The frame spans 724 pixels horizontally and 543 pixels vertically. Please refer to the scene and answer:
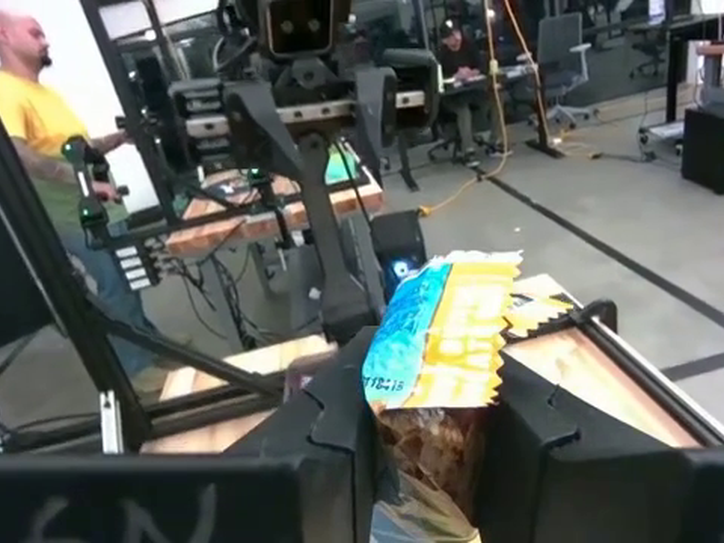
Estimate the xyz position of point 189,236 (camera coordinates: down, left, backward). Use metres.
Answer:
(-0.123, 0.593, -1.704)

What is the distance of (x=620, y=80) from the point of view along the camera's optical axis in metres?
5.08

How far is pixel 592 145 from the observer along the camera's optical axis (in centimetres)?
446.5

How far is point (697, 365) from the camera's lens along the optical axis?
180.3cm

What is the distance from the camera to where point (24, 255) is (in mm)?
629

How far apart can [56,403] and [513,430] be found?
9.646ft

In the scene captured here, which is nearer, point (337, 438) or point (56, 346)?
point (337, 438)

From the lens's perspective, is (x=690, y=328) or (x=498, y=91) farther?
(x=498, y=91)

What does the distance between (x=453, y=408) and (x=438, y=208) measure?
392.0 centimetres

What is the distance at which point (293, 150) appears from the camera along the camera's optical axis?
29.1 cm

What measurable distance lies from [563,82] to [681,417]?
16.697 feet

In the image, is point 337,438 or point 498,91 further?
point 498,91

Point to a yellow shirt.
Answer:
(30,113)

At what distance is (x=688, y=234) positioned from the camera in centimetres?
269.0

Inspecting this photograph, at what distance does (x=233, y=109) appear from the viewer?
0.31 metres

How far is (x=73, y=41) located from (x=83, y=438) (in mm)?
1880

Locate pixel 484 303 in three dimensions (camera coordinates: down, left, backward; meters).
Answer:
(0.005, -0.021, -0.084)

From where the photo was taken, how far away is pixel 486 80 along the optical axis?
13.954 ft
